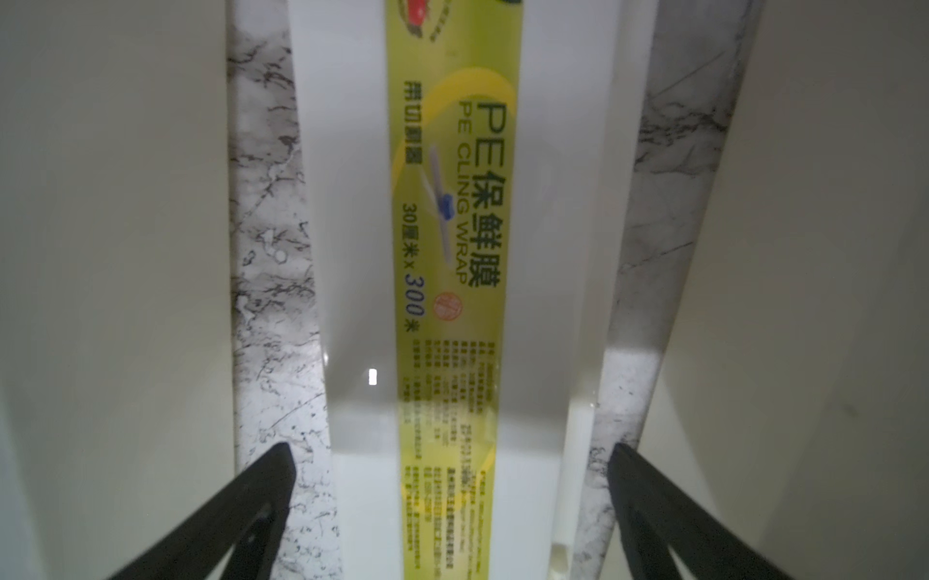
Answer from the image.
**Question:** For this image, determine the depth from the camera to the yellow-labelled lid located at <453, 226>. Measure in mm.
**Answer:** 86

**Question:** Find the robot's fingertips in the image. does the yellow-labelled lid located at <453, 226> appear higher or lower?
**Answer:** higher

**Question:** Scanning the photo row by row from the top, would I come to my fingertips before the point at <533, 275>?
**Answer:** no

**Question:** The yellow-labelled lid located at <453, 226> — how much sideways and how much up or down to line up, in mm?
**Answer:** left: 1, up: 62

